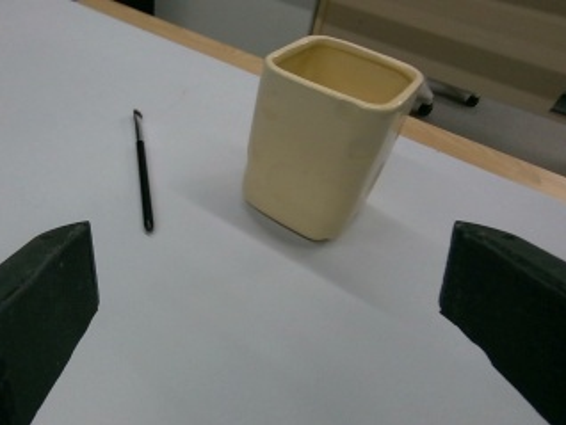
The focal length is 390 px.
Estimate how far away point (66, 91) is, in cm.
38.3
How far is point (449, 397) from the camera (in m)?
0.201
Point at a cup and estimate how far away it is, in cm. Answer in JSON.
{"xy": [330, 134], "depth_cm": 21.0}
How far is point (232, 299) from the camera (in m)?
0.229
